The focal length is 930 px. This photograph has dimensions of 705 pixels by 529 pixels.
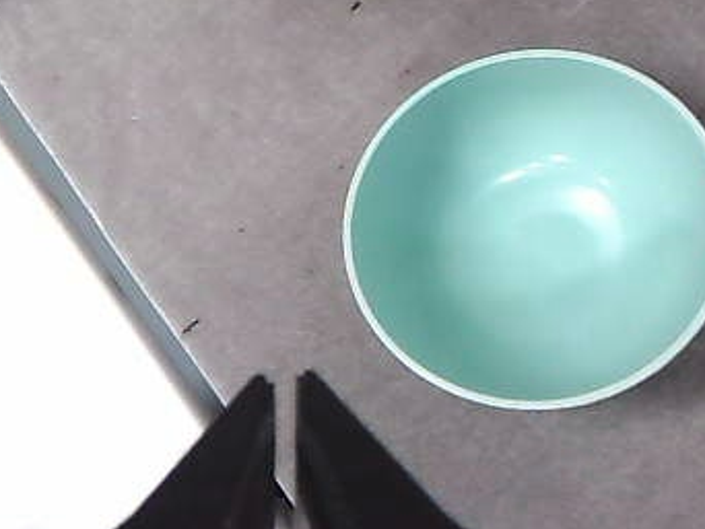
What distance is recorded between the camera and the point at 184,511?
3.44 inches

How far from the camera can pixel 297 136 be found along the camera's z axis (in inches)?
15.60

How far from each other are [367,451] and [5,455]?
337 mm

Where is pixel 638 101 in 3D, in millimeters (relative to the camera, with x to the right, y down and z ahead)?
(92, -53, 305)

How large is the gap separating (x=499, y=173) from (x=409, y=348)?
0.089 meters

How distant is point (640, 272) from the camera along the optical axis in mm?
328

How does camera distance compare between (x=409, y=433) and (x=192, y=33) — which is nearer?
(x=409, y=433)

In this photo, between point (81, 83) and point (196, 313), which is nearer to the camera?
point (196, 313)

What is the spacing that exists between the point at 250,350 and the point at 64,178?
0.441 feet

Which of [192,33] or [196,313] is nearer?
[196,313]

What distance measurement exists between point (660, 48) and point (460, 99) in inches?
3.46

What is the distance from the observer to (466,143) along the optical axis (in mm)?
344

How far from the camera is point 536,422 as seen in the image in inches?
13.31

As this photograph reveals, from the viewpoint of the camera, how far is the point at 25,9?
46.4 centimetres

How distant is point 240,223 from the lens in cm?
39.2

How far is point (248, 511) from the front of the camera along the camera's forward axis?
92 mm

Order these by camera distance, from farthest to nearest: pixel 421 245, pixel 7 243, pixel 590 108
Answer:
pixel 7 243, pixel 421 245, pixel 590 108

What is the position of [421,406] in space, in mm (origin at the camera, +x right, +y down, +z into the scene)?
(25, 52, 351)

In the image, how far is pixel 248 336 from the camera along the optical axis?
14.84 inches

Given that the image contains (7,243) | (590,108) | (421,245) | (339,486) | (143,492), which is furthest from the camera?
(7,243)

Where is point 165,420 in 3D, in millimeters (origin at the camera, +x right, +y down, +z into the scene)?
(-76, 63, 379)

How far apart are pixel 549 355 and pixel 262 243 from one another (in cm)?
12.6

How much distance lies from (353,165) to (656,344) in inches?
5.79
